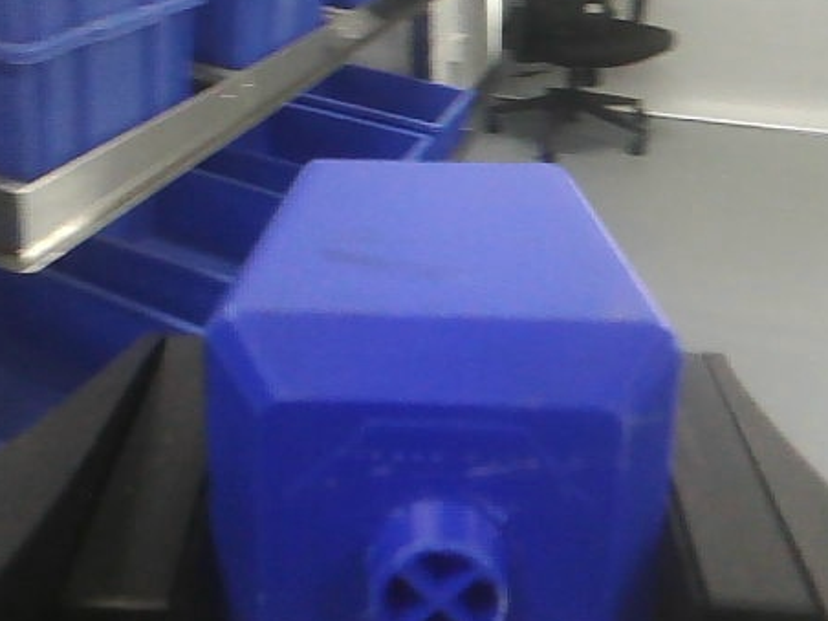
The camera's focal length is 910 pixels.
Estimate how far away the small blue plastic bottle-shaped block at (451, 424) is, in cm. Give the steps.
True span: about 4.3 cm
Edges: (207, 424), (675, 424)
Span in the image = 675 - 207 = 468 px
Depth = focal length * true span / span in the image = 910 * 4.3 / 468 = 8.4 cm
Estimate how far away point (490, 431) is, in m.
0.08
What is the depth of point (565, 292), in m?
0.09
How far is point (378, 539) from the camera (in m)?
0.08
